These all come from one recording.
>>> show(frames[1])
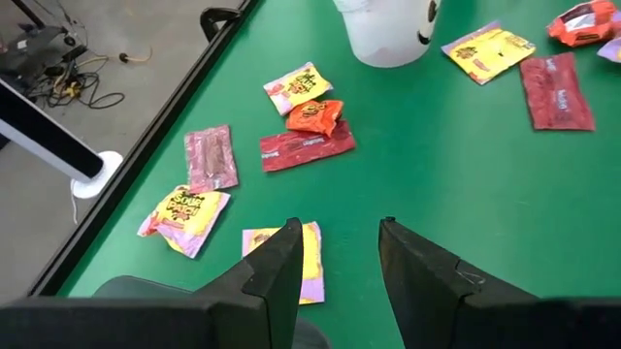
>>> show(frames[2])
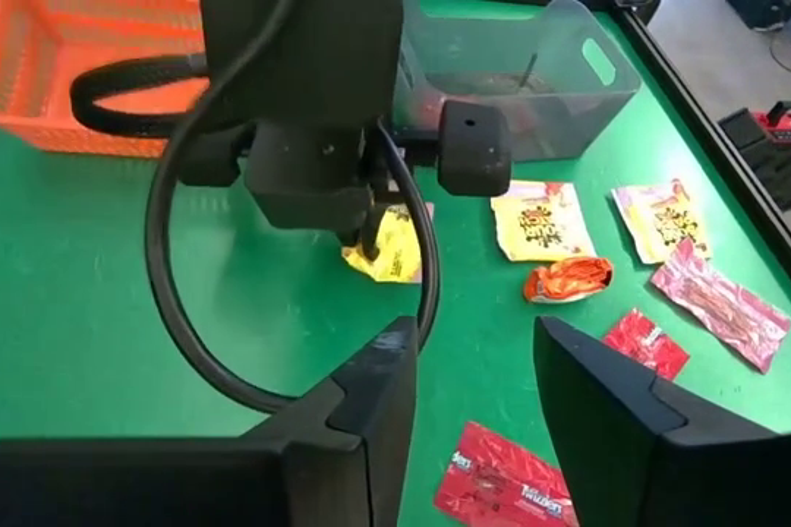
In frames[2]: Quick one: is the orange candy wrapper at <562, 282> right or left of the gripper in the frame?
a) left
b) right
b
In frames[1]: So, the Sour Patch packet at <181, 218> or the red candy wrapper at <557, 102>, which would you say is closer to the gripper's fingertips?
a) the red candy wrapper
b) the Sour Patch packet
b
